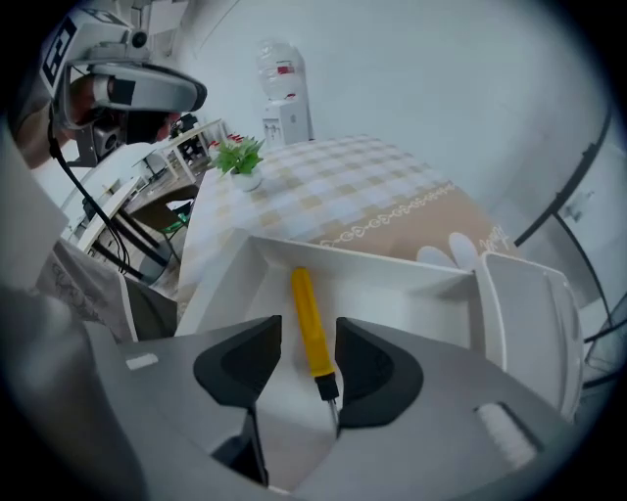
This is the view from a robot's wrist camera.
estimated depth of point (266, 203) = 25.5 cm.
3D distance between point (271, 286) and the container at (392, 289) = 13.3 cm.
point (195, 226) depth value = 23.5 cm.
